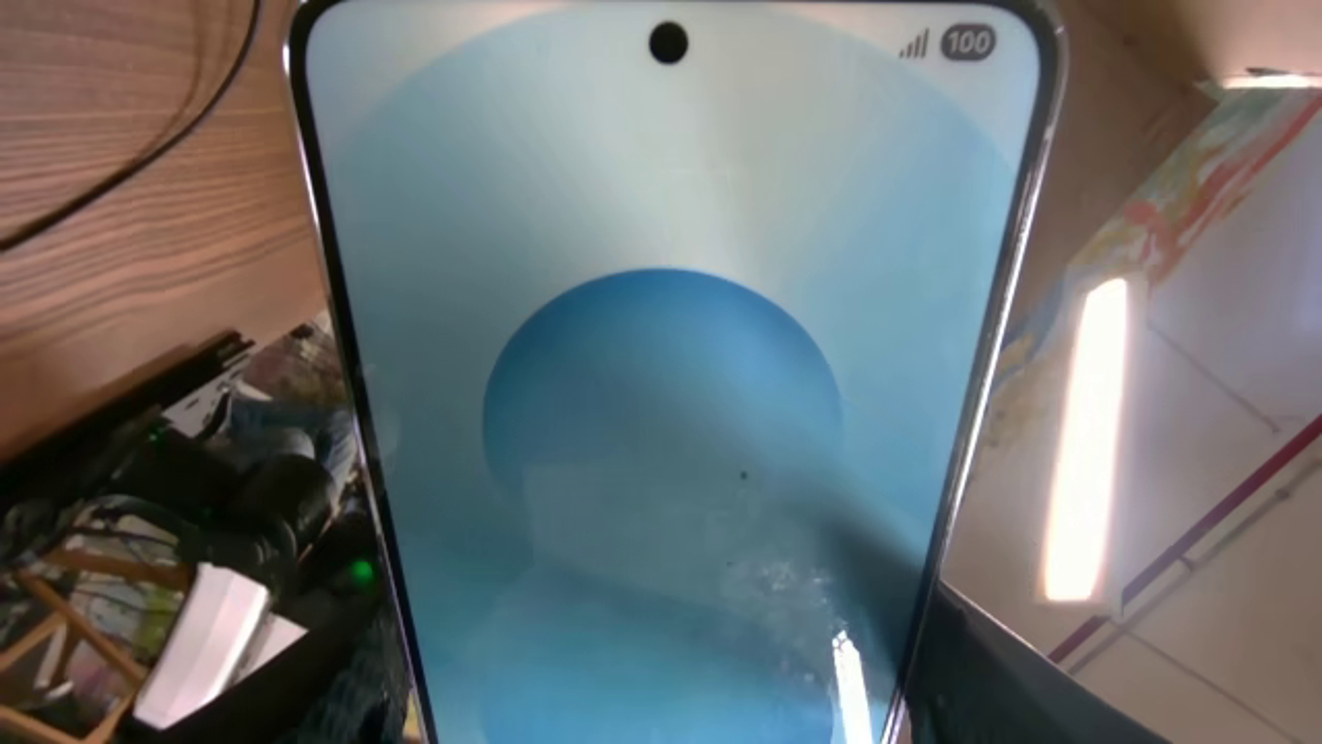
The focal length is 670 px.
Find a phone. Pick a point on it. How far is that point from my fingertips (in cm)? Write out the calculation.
Where the fingertips would meet: pixel (655, 611), depth ~ 9.5 cm
Phone: pixel (672, 205), depth ~ 6.3 cm
Forward = object depth - fingertip depth = 6.3 - 9.5 = -3.2 cm
Right of the fingertips ~ 0.2 cm
Down from the fingertips ~ -5.0 cm
Straight-line distance = sqrt(forward**2 + right**2 + down**2) = sqrt((-3.2)**2 + 0.2**2 + (-5.0)**2) = 5.9 cm
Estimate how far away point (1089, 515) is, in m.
2.217
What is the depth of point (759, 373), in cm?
7.0
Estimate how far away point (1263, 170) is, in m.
2.213
